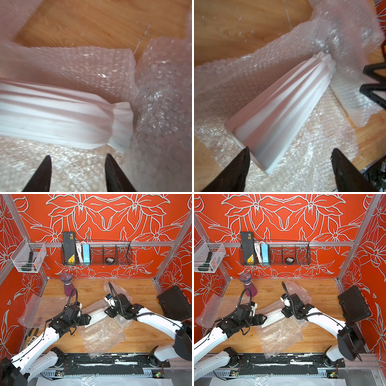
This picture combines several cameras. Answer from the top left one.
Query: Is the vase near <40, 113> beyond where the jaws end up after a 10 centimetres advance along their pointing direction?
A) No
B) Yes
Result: A
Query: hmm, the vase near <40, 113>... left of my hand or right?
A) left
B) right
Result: A
